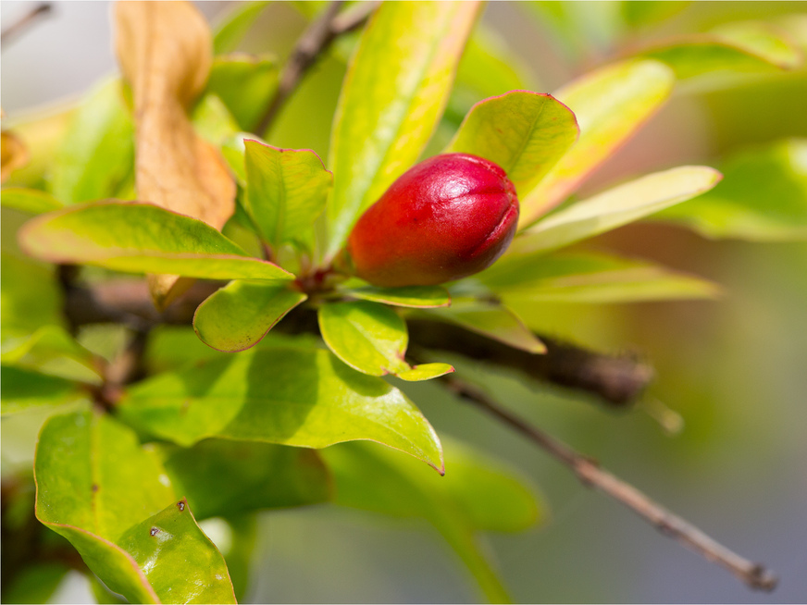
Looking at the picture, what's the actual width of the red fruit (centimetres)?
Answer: 1.0 cm
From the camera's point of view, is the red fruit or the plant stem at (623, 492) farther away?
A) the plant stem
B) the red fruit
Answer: A
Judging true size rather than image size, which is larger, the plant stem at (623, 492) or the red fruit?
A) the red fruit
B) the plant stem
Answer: B
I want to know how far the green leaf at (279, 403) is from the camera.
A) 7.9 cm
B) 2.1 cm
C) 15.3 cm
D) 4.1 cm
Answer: A
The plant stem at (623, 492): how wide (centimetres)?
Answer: 0.2 cm
